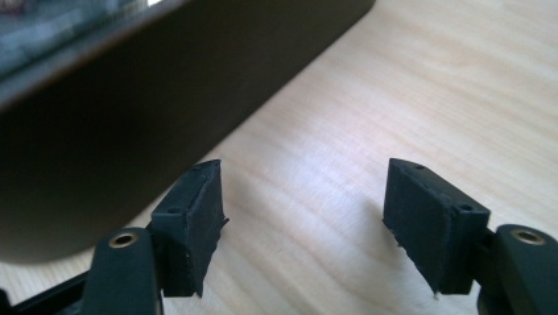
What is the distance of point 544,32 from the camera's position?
157mm

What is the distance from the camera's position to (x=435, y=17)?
0.17 metres

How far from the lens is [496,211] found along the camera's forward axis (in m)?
0.11

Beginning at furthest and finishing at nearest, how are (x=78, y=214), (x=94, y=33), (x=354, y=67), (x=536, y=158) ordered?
(x=354, y=67)
(x=536, y=158)
(x=78, y=214)
(x=94, y=33)

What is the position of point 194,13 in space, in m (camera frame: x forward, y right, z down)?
(0.080, -0.024, -0.040)

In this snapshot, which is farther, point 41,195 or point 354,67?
point 354,67

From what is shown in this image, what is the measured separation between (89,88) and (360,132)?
10.2cm

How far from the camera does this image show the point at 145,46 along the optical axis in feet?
0.24

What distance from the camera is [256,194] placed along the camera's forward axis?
0.12 metres

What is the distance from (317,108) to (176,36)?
7.5 cm

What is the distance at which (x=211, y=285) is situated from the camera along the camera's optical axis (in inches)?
3.92

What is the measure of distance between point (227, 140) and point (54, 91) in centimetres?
7.2

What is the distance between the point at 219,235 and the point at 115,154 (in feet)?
0.14

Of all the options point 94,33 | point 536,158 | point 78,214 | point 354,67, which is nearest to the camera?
point 94,33

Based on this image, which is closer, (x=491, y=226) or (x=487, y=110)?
(x=491, y=226)

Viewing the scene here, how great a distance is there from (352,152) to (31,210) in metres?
0.11

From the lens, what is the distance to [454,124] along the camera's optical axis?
129mm

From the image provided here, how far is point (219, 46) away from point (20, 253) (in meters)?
0.09

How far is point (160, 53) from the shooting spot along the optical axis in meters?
0.08

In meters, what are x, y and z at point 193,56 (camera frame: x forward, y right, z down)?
(0.088, -0.026, -0.031)

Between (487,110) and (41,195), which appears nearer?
(41,195)

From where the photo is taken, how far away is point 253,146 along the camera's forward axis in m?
0.13

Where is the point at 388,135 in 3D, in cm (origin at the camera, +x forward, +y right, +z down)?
(12.7, 4.9, -1.0)
